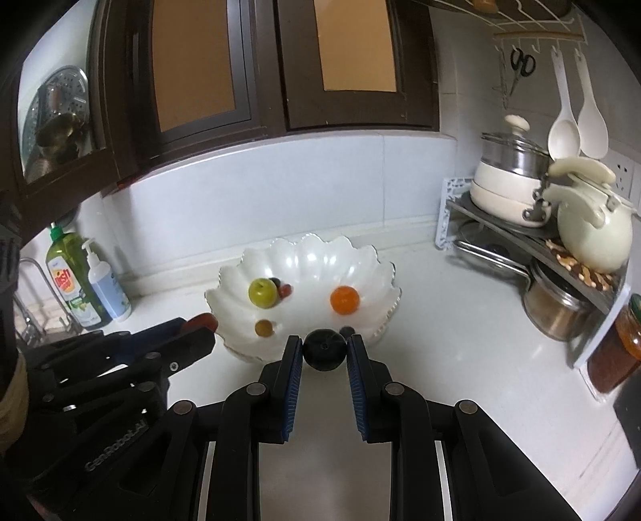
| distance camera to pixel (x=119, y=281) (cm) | 43.7 |
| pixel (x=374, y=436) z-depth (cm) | 6.6 |
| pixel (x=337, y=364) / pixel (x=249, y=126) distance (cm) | 54.6 |
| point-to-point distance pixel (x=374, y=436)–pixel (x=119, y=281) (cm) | 62.8 |
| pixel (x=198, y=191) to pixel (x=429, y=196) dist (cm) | 48.4 |
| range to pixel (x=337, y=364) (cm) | 12.0 |
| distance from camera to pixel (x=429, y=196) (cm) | 50.4 |
